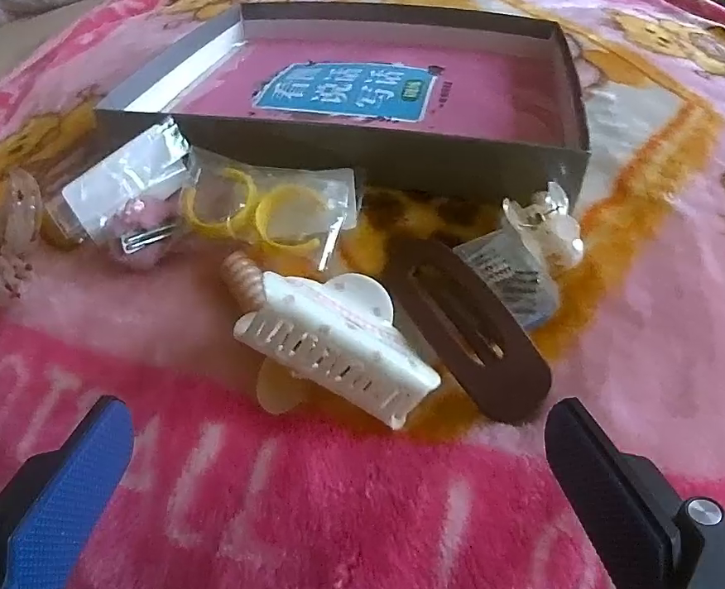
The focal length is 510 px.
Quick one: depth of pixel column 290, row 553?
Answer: ~0.162 meters.
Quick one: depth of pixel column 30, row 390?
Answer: ~0.203 meters.
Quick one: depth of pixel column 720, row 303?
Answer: ~0.211 meters.
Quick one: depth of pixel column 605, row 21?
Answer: ~0.488 meters.
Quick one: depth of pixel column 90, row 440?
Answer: ~0.088 meters.
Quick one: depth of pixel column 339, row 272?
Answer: ~0.243 meters.
